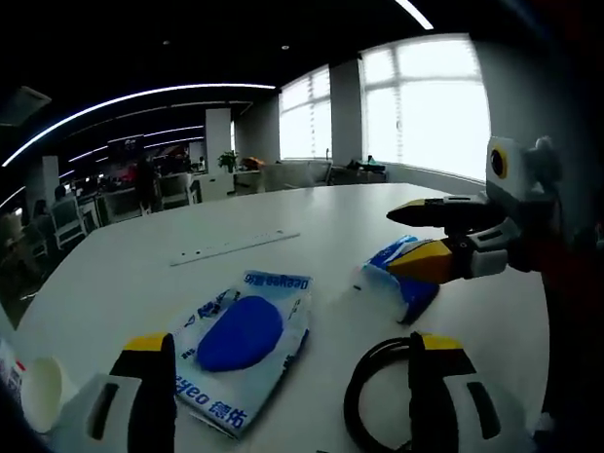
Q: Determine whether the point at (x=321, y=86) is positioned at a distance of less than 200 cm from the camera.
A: nope
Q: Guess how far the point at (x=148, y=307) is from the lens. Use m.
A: about 0.221 m
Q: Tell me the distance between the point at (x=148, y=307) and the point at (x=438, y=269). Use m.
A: about 0.346 m
